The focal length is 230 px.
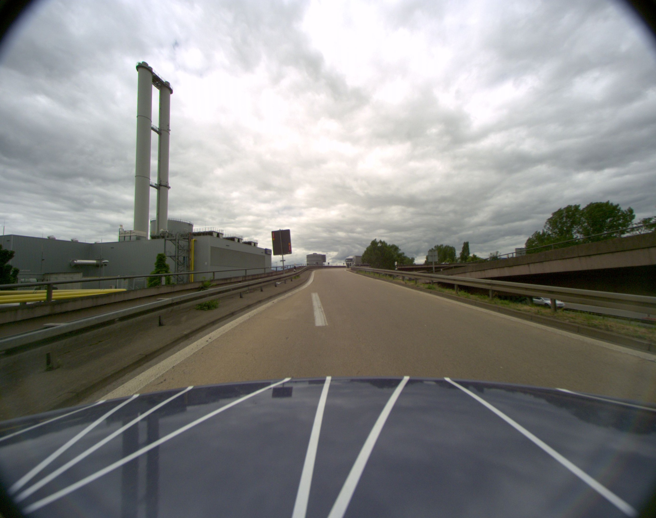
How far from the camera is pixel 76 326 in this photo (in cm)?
430

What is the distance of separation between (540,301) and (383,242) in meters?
37.1

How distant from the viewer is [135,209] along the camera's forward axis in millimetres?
76791

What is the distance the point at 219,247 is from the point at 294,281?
53815 mm

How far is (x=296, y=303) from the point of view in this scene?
29.8 ft

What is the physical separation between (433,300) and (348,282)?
30.2ft

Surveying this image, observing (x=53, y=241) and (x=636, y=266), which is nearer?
(x=636, y=266)

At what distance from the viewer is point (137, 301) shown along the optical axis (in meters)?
5.56

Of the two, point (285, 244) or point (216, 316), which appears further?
point (285, 244)

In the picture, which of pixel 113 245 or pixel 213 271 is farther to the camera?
pixel 113 245

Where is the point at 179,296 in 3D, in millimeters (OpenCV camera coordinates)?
(-4665, 1081, 7177)

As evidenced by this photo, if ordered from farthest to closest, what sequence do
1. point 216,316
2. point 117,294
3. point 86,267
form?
point 86,267 > point 117,294 > point 216,316

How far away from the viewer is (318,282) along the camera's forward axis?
58.2 ft

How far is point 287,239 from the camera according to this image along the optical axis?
589 inches

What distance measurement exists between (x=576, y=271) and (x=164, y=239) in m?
77.3

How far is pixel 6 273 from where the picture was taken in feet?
80.4

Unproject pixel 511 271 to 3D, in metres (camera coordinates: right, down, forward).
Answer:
(12.30, 0.69, 15.54)

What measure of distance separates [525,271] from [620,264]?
4989 mm

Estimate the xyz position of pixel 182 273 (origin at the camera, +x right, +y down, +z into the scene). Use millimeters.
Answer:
(-39021, 3247, 61209)

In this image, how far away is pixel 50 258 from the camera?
59512 millimetres

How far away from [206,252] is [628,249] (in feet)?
221

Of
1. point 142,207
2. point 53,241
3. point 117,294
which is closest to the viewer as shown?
point 117,294

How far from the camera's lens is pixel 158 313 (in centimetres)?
458
